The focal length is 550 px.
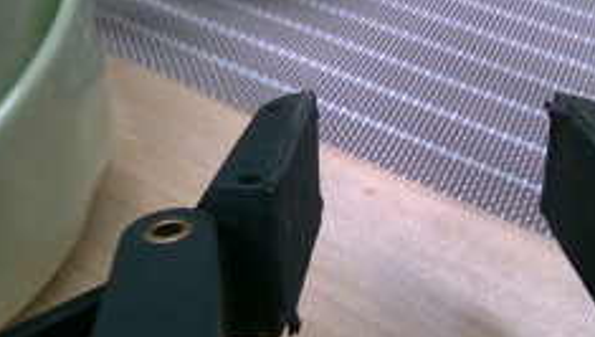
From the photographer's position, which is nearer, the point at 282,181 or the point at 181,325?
the point at 181,325

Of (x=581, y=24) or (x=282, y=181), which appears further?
(x=581, y=24)

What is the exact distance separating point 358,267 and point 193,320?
0.081m

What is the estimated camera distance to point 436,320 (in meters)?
0.124

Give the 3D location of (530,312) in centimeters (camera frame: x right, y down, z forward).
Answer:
(5.3, 3.3, 12.2)

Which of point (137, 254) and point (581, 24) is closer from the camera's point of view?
point (137, 254)

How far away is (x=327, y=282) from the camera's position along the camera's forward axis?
13.3 centimetres

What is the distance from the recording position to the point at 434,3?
0.184 meters

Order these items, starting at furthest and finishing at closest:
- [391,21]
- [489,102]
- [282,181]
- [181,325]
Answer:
[391,21]
[489,102]
[282,181]
[181,325]

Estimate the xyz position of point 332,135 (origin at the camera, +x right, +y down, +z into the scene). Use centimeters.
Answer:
(1.0, -0.9, 15.7)

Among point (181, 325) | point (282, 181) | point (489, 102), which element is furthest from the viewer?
point (489, 102)

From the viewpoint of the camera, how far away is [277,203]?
0.245 feet

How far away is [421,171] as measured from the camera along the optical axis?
0.147m

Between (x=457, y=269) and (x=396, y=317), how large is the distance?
0.061ft

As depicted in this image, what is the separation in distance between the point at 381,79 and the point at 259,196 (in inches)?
4.04

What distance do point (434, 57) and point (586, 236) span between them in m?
0.101

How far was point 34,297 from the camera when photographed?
0.128 m

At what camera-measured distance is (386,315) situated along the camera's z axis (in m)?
0.127

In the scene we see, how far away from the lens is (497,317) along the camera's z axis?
0.123 meters

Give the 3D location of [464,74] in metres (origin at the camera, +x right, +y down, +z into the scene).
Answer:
(0.052, -0.029, 0.164)

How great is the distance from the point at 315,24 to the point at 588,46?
0.299 feet

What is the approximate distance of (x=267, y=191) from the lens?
0.073 metres

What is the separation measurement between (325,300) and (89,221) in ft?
0.210
